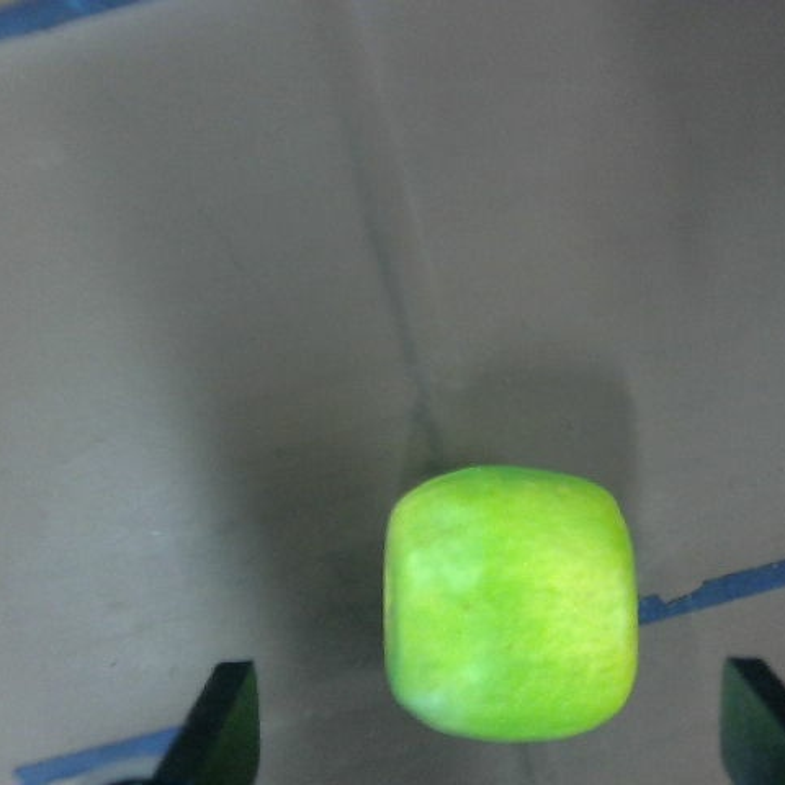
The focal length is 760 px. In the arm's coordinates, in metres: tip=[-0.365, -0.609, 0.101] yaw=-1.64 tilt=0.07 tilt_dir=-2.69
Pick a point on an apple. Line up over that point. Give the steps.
Apple: pixel (512, 587)
Spot straight below the gripper: (477, 591)
Gap right in the picture ~ 0.010 m
Gap up in the picture ~ 0.001 m
Picture right, in the arm's axes = (cos(yaw), sin(yaw)) = (cos(-1.64), sin(-1.64)) = (-0.069, -0.998)
Picture up, in the arm's axes = (-sin(yaw), cos(yaw)) = (0.998, -0.069)
Move = gap right * picture right + gap up * picture up = 0.010 * (-0.069, -0.998) + 0.001 * (0.998, -0.069) = (0.000, -0.010) m
Goal = tip + move = (-0.365, -0.609) + (0.000, -0.010) = (-0.365, -0.619) m
Distance to move = sqrt(0.000**2 + (-0.010)**2) = 0.010 m
Lined up already (within 0.02 m)? 0.010 < 0.02, so yes
